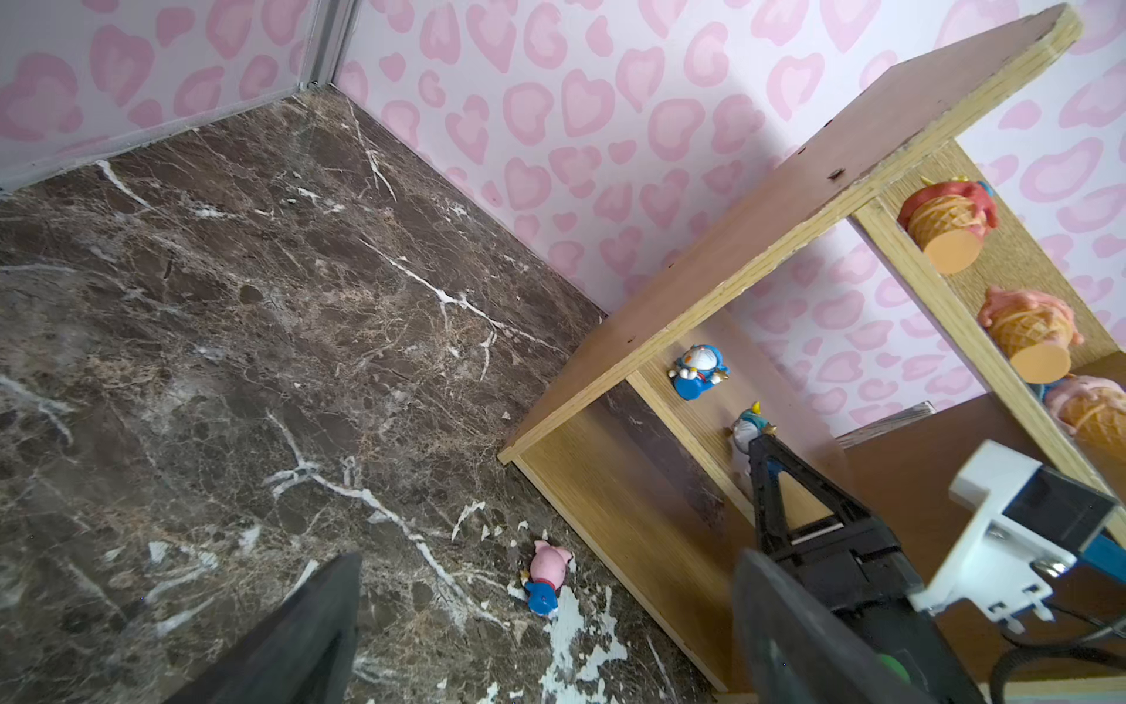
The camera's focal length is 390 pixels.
[INFO] length of the blue-white figurine seen at x=698, y=372 (cm): 4.5
[INFO] depth of the blue-white figurine seen at x=698, y=372 (cm): 29.3
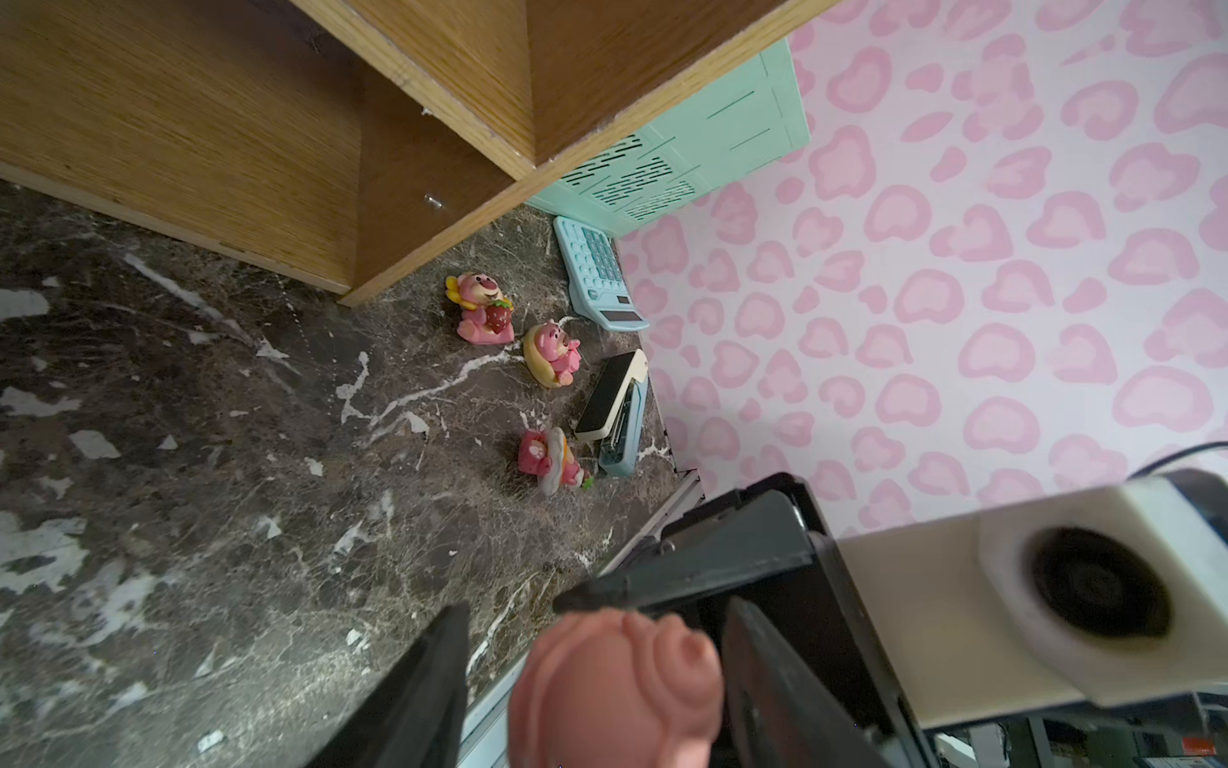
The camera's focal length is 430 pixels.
[INFO] length of the stapler seen at x=611, y=422 (cm): 13.2
[INFO] depth of the stapler seen at x=611, y=422 (cm): 45.6
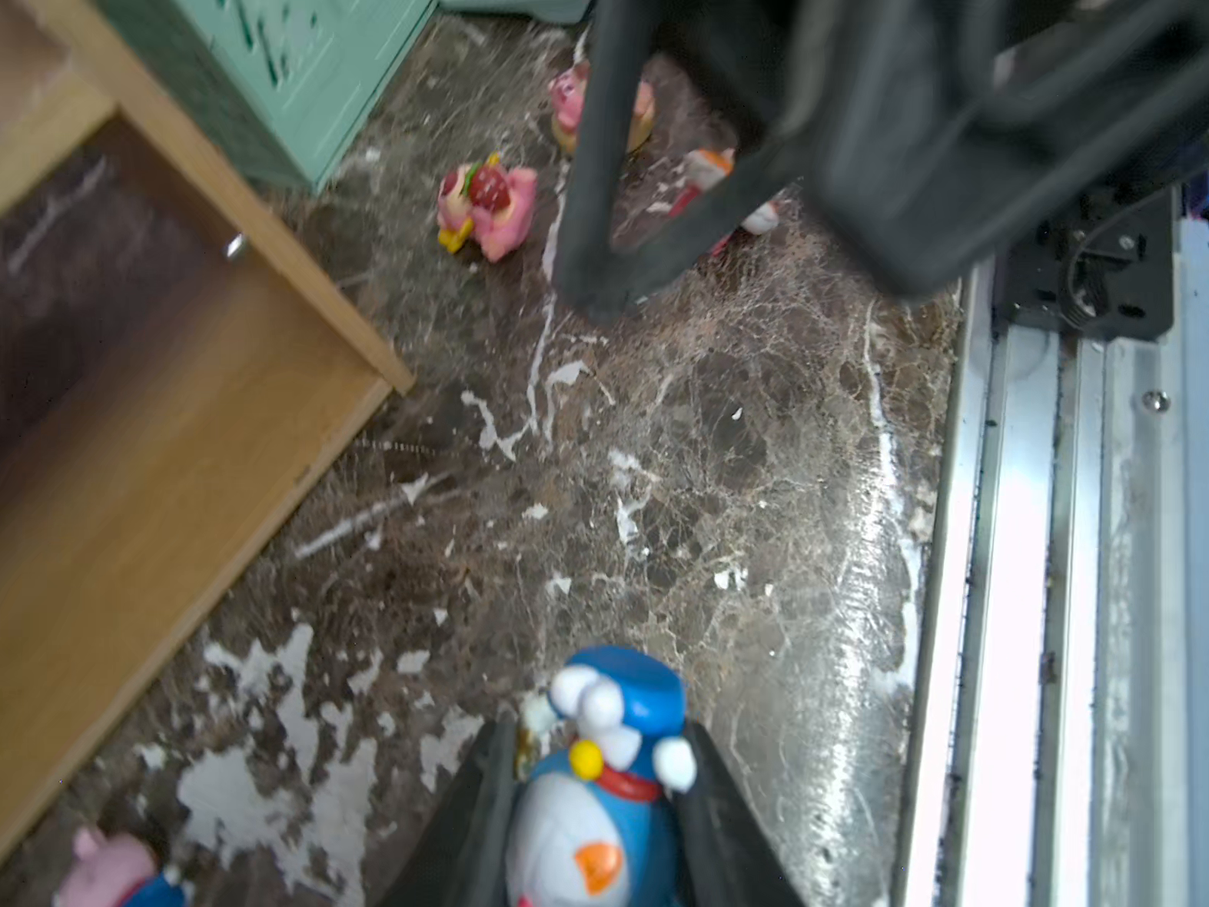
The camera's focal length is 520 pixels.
[INFO] depth of the small pink toy seen at x=486, y=197 (cm): 26.5
